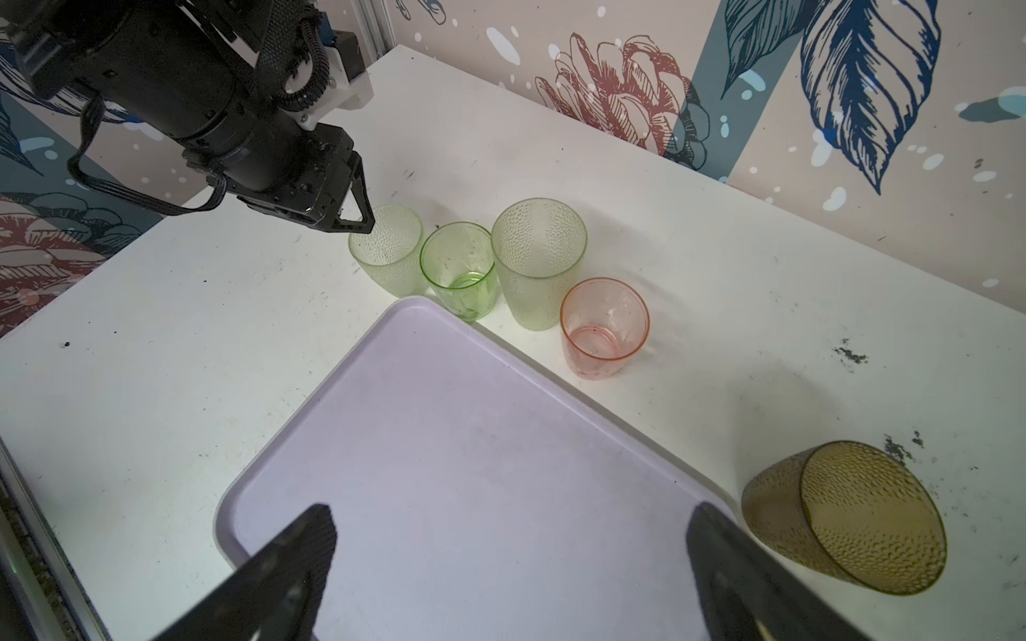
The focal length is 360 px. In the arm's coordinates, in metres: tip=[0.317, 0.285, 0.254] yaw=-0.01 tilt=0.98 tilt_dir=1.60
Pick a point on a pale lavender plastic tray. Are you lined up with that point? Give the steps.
Pale lavender plastic tray: pixel (511, 515)
Going straight down, the gripper lands at: (529, 528)
Gap right in the image: about -0.015 m
Gap up in the image: about 0.010 m
Image right, in the arm's axes = (cos(yaw), sin(yaw)) = (cos(-0.01), sin(-0.01)) = (1.000, -0.010)
Image up, in the arm's axes = (-sin(yaw), cos(yaw)) = (0.010, 1.000)
Move = gap right * image right + gap up * image up = -0.015 * (1.000, -0.010) + 0.010 * (0.010, 1.000) = (-0.015, 0.010) m
New position = tip + move = (0.317, 0.285) + (-0.015, 0.010) = (0.302, 0.295) m
Length of the move = sqrt((-0.015)^2 + 0.010^2) = 0.018 m
Lined up (within 0.02 m)? 0.018 < 0.02, so yes
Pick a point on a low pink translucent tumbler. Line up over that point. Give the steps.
Low pink translucent tumbler: pixel (604, 314)
Going straight down, the gripper lands at: (529, 528)
Gap right in the image: about 0.081 m
Gap up in the image: about 0.174 m
Image right, in the arm's axes = (cos(yaw), sin(yaw)) = (cos(-0.01), sin(-0.01)) = (1.000, -0.010)
Image up, in the arm's axes = (-sin(yaw), cos(yaw)) = (0.010, 1.000)
Move = gap right * image right + gap up * image up = 0.081 * (1.000, -0.010) + 0.174 * (0.010, 1.000) = (0.083, 0.173) m
New position = tip + move = (0.317, 0.285) + (0.083, 0.173) = (0.400, 0.458) m
Length of the move = sqrt(0.083^2 + 0.173^2) = 0.192 m
Already lined up (within 0.02 m)? 0.192 >= 0.02, so no
